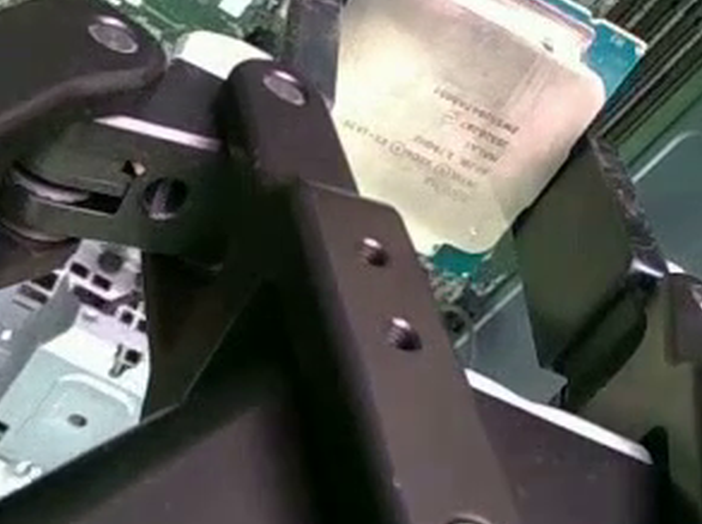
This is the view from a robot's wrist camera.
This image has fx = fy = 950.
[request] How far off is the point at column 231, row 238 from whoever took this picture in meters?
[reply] about 0.10 meters
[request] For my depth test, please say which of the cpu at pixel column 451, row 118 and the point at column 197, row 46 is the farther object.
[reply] the cpu at pixel column 451, row 118
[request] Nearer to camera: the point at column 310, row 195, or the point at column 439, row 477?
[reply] the point at column 439, row 477
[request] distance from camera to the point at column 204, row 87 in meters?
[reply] about 0.12 meters
